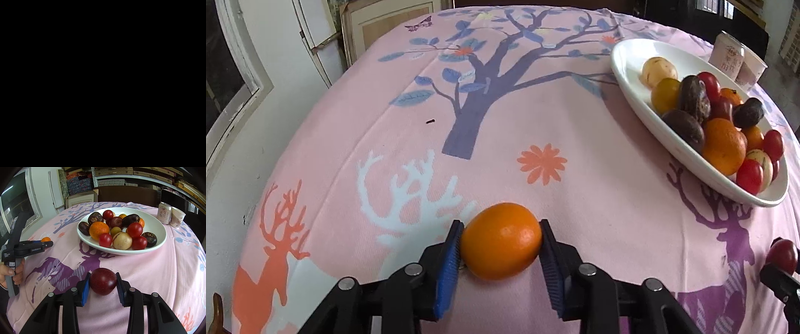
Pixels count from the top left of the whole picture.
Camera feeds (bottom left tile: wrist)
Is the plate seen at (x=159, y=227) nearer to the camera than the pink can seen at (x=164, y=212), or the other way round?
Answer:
It's the plate.
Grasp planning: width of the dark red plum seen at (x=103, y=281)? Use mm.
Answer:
Around 37 mm, I'd say.
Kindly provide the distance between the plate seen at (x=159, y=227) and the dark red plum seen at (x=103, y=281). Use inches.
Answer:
That's roughly 8.8 in.
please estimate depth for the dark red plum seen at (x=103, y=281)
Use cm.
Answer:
It's about 9.5 cm away.
